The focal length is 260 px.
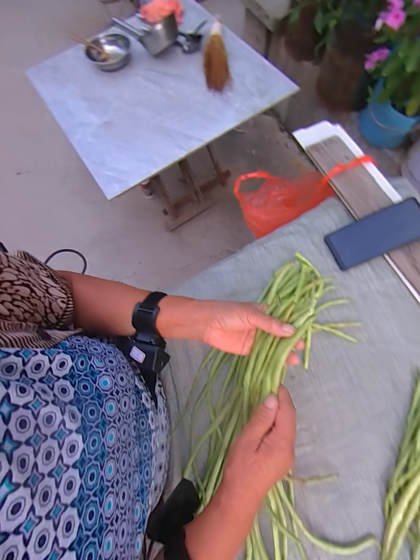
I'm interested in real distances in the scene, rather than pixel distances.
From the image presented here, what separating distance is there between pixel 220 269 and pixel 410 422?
39.7 cm

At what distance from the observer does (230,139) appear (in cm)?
148.3

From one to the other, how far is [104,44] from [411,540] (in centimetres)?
157.2

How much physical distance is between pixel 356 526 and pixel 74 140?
1223 millimetres

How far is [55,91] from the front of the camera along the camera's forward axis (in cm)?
93.1

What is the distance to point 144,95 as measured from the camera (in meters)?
0.934

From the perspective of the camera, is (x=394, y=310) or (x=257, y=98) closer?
(x=394, y=310)

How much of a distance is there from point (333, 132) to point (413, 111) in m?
0.587

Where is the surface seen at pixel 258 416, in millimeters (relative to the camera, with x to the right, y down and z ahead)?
(60, 167, 318)

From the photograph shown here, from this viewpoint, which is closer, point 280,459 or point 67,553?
point 67,553

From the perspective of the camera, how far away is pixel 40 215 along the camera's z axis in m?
1.814

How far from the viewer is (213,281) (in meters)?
0.518

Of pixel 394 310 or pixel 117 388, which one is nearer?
pixel 117 388

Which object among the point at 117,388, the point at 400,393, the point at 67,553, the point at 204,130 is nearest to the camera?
the point at 67,553

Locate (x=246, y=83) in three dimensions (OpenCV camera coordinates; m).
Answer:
(0.131, -0.708, 0.940)

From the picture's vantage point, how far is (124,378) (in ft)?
0.902

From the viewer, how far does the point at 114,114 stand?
0.926m

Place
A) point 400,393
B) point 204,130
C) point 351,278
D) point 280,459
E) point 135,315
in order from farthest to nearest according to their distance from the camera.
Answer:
point 204,130 > point 351,278 > point 400,393 > point 135,315 > point 280,459

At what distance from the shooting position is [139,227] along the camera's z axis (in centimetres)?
140.9

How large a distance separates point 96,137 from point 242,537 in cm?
110.9

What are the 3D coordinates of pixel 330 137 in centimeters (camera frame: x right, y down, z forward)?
(26.8, -31.7, 57.9)

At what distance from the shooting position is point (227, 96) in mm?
939

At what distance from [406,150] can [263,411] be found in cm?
117.9
